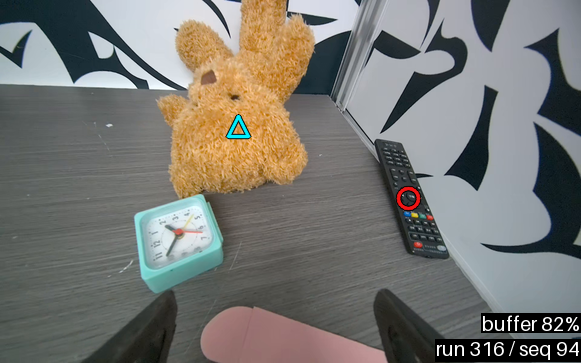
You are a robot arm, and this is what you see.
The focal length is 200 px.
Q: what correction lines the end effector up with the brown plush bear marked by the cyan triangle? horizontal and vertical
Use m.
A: 0.032 meters to the left, 0.049 meters up.
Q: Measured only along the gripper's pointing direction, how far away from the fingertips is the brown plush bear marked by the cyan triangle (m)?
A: Approx. 0.122 meters.
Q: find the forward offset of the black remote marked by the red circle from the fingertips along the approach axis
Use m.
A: Approx. 0.159 meters.
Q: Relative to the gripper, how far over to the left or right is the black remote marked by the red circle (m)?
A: 0.170 meters to the right.
